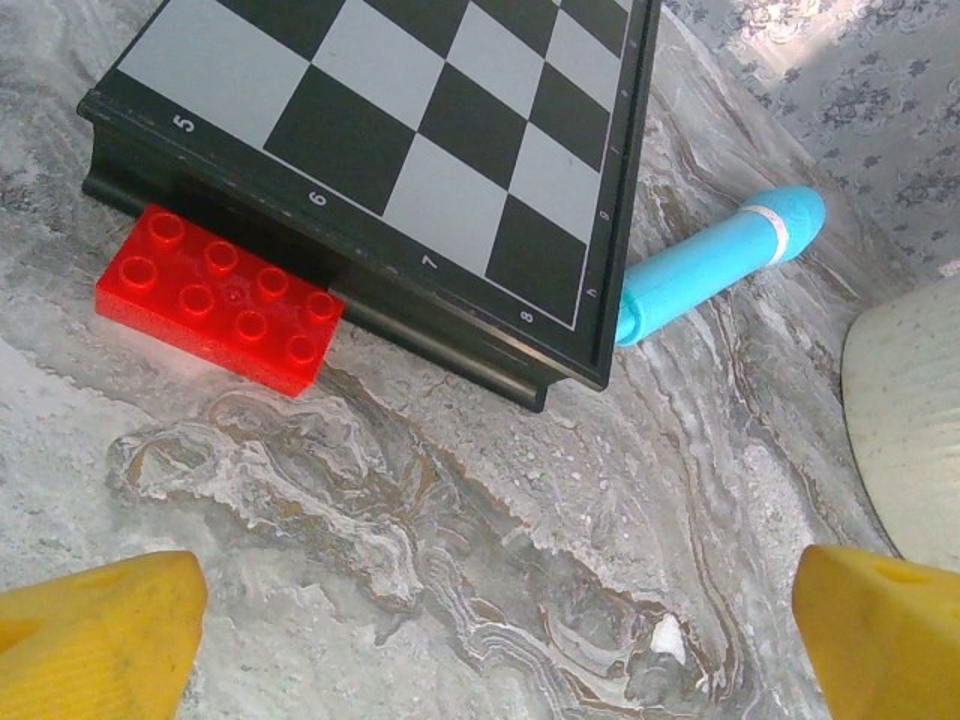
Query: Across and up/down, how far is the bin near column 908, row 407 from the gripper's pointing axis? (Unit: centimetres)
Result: Shift 25.2 centimetres to the right and 10.7 centimetres down.
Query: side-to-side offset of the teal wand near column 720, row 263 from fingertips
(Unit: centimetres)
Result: I'd say 11.6 centimetres to the right.
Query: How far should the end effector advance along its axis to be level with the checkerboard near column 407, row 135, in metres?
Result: The checkerboard near column 407, row 135: 0.146 metres.
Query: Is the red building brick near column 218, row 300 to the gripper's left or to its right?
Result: Left, as far as I can tell.
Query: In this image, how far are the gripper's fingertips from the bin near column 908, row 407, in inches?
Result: Looks like 14.4 inches.
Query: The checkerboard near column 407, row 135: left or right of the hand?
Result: I'd say left.
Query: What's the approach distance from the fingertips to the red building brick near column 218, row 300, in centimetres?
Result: I'd say 9.2 centimetres.
